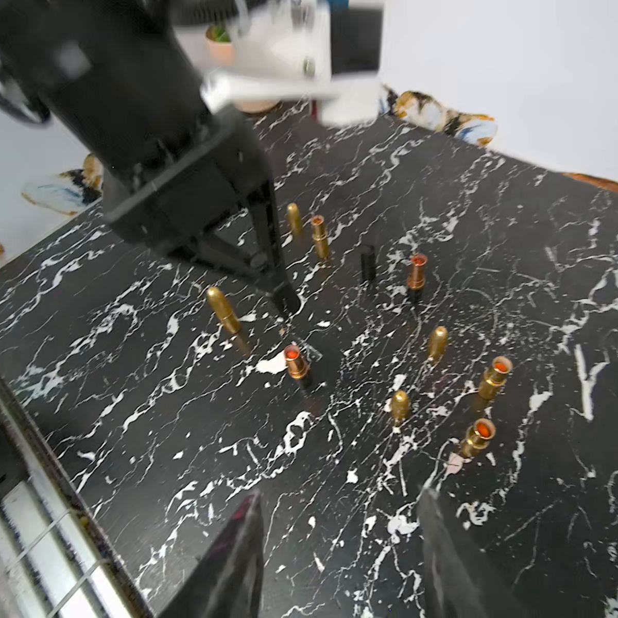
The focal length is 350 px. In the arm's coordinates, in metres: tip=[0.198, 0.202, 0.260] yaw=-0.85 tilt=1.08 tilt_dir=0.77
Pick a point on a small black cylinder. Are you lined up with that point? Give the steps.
Small black cylinder: at (366, 250)
Where the gripper would land if it went straight down: (373, 553)
Error right in the picture ≈ 0.004 m
Error up in the picture ≈ 0.297 m
Picture right, in the arm's axes = (cos(yaw), sin(yaw)) = (cos(-0.85), sin(-0.85)) = (0.660, -0.751)
Picture up, in the arm's axes = (-sin(yaw), cos(yaw)) = (0.751, 0.660)
Move = error right * picture right + error up * picture up = 0.004 * (0.660, -0.751) + 0.297 * (0.751, 0.660) = (0.226, 0.193) m
Goal = tip + move = (0.198, 0.202) + (0.226, 0.193) = (0.424, 0.395) m
Length of the move = sqrt(0.226^2 + 0.193^2) = 0.297 m
Lined up (within 0.02 m)? 0.297 >= 0.02, so no
